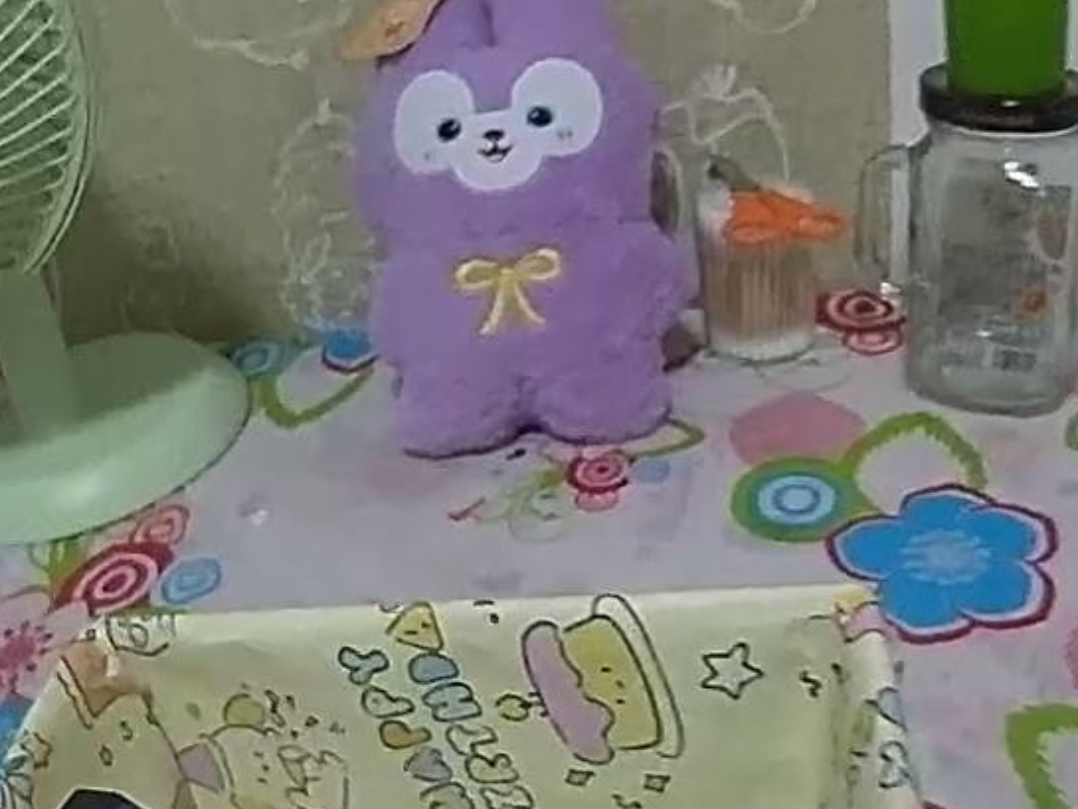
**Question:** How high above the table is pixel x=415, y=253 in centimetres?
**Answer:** 8.4

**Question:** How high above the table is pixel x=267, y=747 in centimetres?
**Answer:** 6.2

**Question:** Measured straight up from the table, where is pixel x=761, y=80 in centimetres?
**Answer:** 11.3

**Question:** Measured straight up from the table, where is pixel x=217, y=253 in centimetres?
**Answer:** 5.1

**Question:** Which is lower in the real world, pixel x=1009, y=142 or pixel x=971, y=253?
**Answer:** pixel x=971, y=253

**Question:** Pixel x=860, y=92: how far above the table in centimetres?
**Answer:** 10.4

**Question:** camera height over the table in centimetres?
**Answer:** 27.1

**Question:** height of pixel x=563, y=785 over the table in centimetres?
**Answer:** 4.9

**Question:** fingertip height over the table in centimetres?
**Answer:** 17.1

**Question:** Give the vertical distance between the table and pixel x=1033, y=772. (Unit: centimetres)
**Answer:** 0.0

